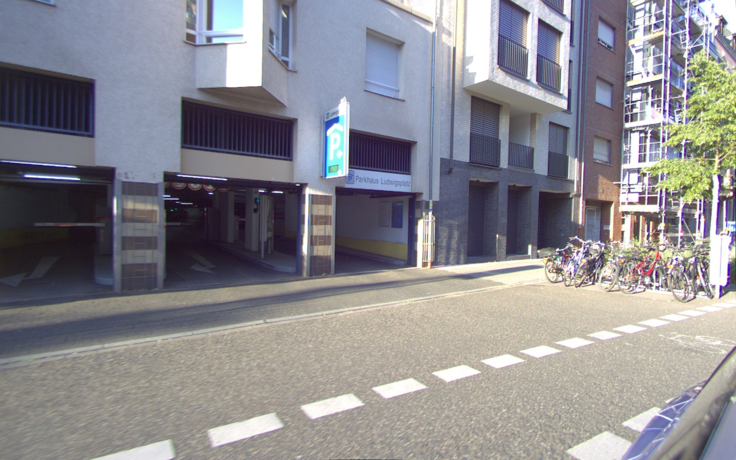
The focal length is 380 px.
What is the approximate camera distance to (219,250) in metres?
14.1

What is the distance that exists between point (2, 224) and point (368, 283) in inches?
539

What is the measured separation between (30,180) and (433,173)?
13.9 meters

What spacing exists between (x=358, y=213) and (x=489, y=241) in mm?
5163

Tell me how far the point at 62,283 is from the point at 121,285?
5.33ft

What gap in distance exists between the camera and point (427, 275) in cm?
1019

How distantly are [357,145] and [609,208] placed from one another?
15484 millimetres

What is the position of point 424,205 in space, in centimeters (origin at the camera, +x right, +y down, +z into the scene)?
(190, -60, 1174)

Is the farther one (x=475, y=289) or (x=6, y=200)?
(x=6, y=200)

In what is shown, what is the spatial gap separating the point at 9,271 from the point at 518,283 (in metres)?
12.0

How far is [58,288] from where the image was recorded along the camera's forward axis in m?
7.24

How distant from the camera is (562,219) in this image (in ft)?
58.6

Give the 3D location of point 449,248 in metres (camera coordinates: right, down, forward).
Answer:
(2.86, 0.72, 12.53)

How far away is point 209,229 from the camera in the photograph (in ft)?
54.1

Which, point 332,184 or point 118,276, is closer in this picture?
point 118,276

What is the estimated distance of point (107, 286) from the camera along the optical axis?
751 centimetres

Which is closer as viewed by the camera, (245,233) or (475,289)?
(475,289)

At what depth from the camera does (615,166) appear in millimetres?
19562

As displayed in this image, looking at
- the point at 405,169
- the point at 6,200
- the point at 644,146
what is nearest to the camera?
the point at 405,169

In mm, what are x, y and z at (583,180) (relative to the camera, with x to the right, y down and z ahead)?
(10213, -1999, 17637)

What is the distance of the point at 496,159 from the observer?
14047mm

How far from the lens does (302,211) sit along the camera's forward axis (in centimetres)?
964

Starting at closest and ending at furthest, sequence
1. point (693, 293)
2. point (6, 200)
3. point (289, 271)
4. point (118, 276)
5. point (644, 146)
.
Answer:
point (118, 276)
point (693, 293)
point (289, 271)
point (6, 200)
point (644, 146)
